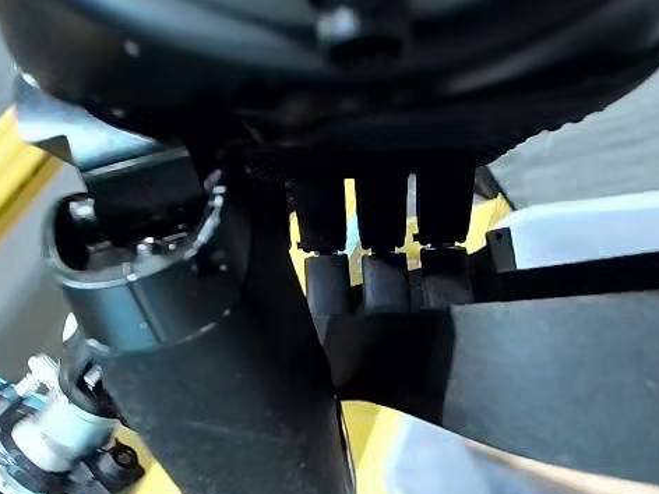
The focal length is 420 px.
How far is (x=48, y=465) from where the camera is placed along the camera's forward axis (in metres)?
0.260

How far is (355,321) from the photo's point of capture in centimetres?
11.3

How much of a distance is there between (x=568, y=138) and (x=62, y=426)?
1456mm

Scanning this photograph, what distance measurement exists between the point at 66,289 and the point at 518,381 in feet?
0.257

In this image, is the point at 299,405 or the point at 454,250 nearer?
the point at 299,405

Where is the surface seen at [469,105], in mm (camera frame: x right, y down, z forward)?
(20, -20, 62)

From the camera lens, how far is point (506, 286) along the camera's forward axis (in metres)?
0.128

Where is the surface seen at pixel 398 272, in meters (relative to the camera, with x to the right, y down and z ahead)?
(0.020, 0.008, 0.121)

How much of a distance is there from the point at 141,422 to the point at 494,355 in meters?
0.068

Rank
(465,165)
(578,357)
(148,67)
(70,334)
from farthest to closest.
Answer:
(70,334) > (465,165) > (578,357) > (148,67)

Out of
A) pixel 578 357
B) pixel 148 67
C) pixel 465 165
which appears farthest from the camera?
pixel 465 165

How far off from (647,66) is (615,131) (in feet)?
4.572

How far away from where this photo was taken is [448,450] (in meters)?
0.538

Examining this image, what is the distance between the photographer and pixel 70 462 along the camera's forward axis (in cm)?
26.4

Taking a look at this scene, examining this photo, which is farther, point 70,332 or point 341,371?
point 70,332

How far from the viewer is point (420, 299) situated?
118 millimetres

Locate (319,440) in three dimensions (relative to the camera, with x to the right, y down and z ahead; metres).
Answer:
(-0.002, 0.040, 0.083)

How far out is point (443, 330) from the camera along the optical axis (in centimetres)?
9.2

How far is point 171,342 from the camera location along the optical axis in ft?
0.202

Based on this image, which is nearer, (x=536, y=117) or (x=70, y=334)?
(x=536, y=117)

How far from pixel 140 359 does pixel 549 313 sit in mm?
73

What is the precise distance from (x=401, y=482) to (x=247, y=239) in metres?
0.519

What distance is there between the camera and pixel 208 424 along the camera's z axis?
70 millimetres
